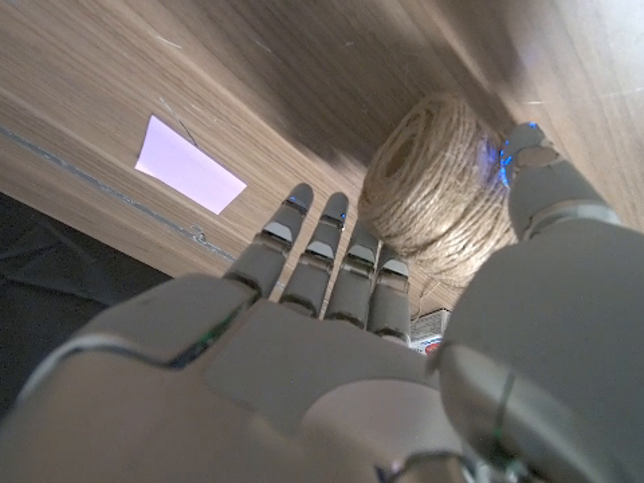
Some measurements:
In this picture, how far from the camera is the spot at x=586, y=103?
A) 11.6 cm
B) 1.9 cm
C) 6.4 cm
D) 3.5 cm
A)
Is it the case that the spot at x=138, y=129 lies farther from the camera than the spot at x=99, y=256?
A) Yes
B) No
B)
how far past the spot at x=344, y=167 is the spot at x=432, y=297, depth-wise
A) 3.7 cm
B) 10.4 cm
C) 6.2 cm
B)
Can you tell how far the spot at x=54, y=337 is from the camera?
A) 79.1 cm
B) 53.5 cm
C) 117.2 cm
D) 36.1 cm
B)
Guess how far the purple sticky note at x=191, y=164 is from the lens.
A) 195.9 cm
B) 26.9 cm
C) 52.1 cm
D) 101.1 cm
B)
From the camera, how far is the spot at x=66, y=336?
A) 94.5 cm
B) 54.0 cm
B)
